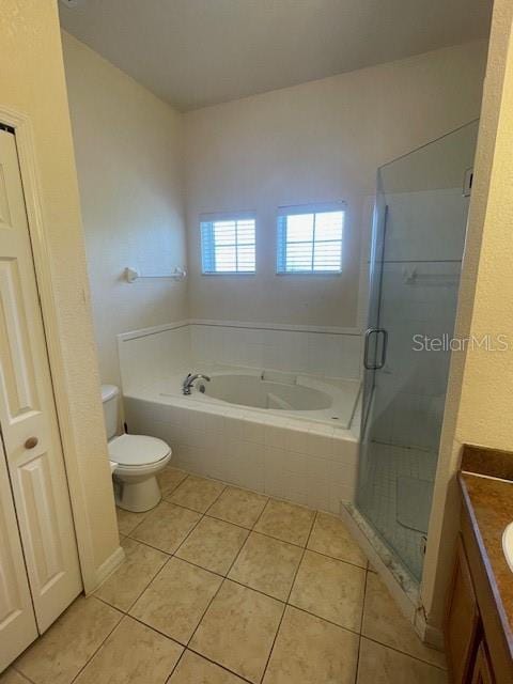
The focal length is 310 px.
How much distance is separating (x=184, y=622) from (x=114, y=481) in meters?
1.03

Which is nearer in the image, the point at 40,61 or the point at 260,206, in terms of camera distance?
the point at 40,61

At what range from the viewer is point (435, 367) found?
223 centimetres

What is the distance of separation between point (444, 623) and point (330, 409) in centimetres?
125

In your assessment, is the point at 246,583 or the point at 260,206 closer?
the point at 246,583

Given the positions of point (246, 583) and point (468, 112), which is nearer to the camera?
point (246, 583)

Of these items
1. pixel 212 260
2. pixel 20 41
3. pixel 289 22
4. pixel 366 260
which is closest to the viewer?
pixel 20 41

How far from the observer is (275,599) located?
1.41 meters

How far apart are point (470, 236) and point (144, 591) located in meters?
1.97

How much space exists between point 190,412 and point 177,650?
1.23 m

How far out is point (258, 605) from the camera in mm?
1379

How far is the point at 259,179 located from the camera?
2762 millimetres

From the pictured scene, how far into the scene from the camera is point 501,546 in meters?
0.76

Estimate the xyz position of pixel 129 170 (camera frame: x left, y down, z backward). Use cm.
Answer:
(99, -135, -242)

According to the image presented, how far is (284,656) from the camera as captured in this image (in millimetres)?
1188

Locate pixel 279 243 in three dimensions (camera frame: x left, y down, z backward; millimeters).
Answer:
(-210, -905, -2816)

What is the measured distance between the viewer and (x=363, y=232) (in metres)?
2.53

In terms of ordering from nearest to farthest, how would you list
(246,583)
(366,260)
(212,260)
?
(246,583), (366,260), (212,260)

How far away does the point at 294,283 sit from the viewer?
283 cm

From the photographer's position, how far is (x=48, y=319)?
116cm

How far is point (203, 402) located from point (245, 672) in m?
1.44

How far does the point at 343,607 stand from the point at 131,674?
877mm

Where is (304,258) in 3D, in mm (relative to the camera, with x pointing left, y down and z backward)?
(-429, -756, -2773)
